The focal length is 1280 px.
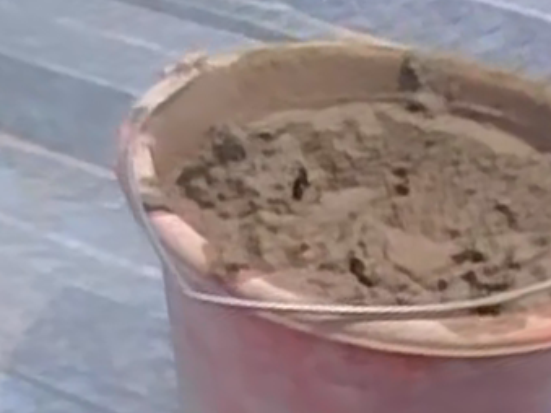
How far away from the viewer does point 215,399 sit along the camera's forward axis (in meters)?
0.524

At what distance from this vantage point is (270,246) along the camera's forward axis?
1.725ft

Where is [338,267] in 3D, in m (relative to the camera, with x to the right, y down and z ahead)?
(0.026, 0.025, 0.522)

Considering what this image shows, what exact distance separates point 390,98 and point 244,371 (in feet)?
0.687

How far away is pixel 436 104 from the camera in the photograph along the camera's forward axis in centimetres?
65.2

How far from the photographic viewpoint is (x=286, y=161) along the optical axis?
584 mm

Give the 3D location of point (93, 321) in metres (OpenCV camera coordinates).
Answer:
(-0.096, 0.060, 0.676)

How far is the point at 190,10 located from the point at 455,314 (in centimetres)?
68.4

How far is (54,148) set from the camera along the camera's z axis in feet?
2.918

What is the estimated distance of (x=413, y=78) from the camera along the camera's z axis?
65.2cm

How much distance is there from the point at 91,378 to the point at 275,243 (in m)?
0.163

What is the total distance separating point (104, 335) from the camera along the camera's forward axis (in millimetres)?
668

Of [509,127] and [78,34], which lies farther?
[78,34]

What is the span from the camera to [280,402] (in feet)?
1.633

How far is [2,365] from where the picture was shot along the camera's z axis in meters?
0.647

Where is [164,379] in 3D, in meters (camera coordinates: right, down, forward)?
(-0.056, 0.087, 0.651)

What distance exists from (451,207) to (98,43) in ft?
1.286

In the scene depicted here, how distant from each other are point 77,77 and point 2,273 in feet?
0.721

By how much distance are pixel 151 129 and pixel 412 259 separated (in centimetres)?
12.2
